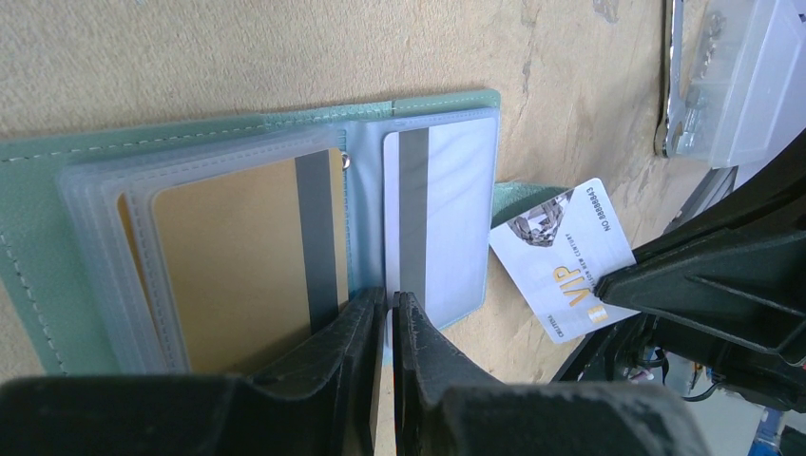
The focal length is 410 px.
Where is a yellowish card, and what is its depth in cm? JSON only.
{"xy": [229, 257], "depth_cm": 9.5}
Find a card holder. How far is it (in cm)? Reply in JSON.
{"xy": [38, 218], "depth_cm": 8.3}
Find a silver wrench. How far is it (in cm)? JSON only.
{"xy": [671, 86], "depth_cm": 30.4}
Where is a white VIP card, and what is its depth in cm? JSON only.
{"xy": [561, 254], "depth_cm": 19.0}
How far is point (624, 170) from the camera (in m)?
0.304
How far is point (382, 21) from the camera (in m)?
0.128
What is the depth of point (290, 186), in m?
0.102
